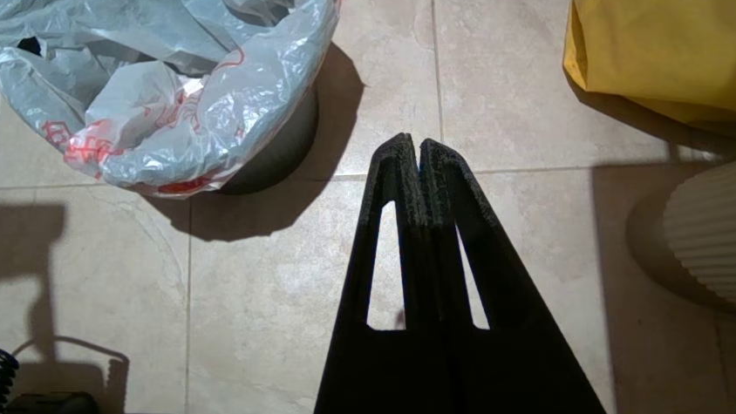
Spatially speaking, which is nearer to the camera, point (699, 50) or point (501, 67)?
point (699, 50)

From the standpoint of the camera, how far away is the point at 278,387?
2.118 ft

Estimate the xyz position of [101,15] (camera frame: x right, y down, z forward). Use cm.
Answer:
(-24.0, -17.3, 49.0)

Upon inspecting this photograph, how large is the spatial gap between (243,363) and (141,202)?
0.23 metres

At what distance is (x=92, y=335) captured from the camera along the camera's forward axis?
65.5cm

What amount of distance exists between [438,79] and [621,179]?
25.4 cm

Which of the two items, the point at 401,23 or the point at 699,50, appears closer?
the point at 699,50

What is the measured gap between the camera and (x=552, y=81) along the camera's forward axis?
683 millimetres

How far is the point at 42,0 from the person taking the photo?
45.1 centimetres

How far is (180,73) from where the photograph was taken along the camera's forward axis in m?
0.56

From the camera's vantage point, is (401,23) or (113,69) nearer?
(113,69)

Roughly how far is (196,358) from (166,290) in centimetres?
8.6

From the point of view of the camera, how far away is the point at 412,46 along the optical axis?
691mm

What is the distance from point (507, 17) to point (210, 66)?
374 millimetres

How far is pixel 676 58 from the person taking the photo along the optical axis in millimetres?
537

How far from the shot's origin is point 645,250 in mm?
630

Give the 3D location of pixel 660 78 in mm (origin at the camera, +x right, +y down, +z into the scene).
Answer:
(301, -133, 561)

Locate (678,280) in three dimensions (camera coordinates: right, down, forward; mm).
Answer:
(340, 80, 609)

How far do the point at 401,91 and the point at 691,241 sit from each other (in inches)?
14.13

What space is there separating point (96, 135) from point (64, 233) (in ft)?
1.05

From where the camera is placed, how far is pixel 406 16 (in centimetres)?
69.5
